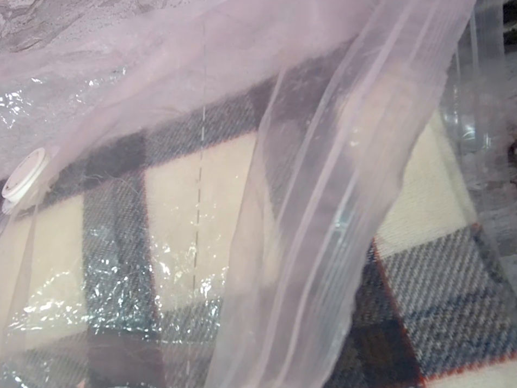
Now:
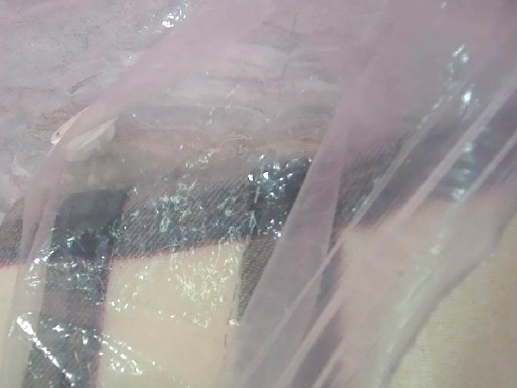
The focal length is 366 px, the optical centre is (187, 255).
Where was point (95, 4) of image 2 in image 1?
[24, 107]
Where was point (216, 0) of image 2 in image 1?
[123, 92]
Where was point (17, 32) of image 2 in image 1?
out of view
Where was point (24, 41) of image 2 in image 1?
out of view
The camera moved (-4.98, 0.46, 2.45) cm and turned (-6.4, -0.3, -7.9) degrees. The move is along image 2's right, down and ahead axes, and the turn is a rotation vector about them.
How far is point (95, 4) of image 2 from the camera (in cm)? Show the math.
Same point in image 1: (24, 107)
Lens distortion: small, but non-square pixels can throw off triangulation
Depth: about 27.8 cm
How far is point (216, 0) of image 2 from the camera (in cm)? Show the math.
Same point in image 1: (123, 92)
Lens distortion: small, but non-square pixels can throw off triangulation
Depth: about 25.0 cm
